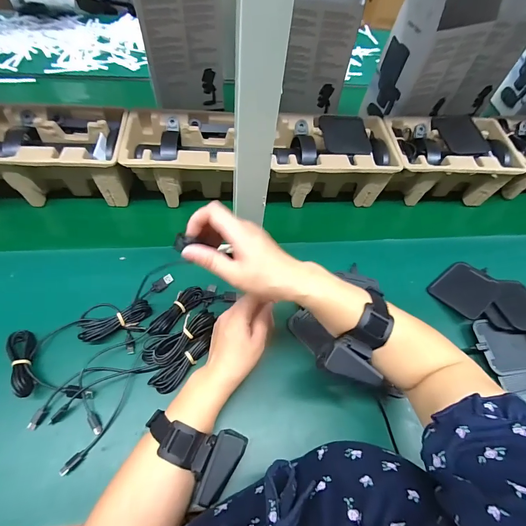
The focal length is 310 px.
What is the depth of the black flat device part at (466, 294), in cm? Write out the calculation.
Edges: (440, 274), (488, 306)
Real size ~ 9.5 cm
Size in pixels = sqrt((488 - 440)**2 + (306 - 274)**2) = 58 px
Distance = focal length * real size / size in pixels = 310 * 9.5 / 58 = 50.8 cm
